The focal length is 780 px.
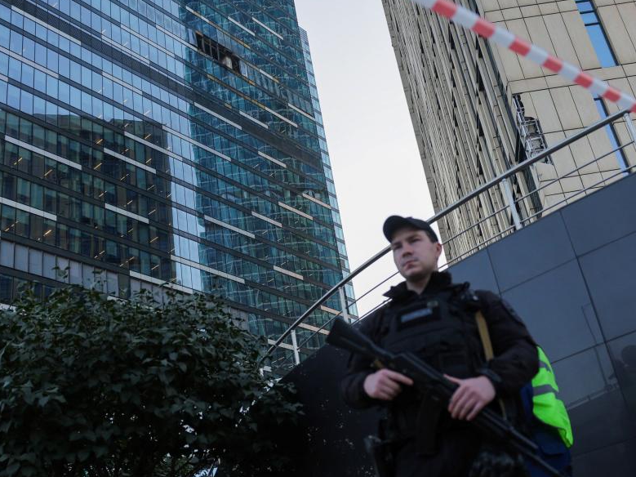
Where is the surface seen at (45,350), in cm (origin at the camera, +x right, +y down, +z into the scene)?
(-391, 161, 1111)

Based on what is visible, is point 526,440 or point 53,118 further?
point 53,118

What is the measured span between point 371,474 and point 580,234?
443 cm

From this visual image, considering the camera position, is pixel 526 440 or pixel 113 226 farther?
pixel 113 226

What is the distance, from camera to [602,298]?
9567 millimetres

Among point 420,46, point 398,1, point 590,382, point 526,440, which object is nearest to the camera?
point 526,440

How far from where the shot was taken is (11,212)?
204ft

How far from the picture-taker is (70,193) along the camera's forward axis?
68.2 m

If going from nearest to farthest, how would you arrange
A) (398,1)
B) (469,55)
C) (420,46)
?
(469,55), (420,46), (398,1)

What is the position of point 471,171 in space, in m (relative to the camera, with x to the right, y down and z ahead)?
(8.43, -3.70, 43.23)

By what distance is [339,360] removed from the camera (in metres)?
12.4

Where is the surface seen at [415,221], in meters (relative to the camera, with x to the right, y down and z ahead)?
(0.58, -0.10, 4.70)

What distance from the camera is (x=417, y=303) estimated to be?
14.8 feet

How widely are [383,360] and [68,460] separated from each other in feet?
24.8

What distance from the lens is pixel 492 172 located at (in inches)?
1385

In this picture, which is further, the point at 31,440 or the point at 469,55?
the point at 469,55

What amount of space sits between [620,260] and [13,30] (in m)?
69.1

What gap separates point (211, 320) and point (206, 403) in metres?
1.61

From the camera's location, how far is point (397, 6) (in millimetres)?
69828

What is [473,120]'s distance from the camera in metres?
37.9

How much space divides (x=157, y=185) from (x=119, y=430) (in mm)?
68642

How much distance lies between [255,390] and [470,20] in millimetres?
8705

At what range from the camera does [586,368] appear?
31.0 ft
